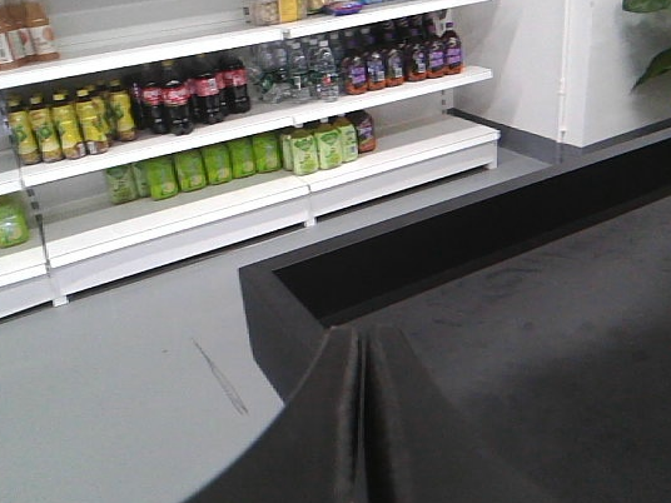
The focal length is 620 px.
- camera-to-spot at <107, 386> distance (metres): 1.7
- camera-to-spot at <23, 38> distance (metres): 1.9
- camera-to-spot at <269, 187> distance (metres): 2.3
- camera-to-spot at <294, 152> distance (metres): 2.3
- camera-to-spot at <500, 317> distance (metres): 0.6
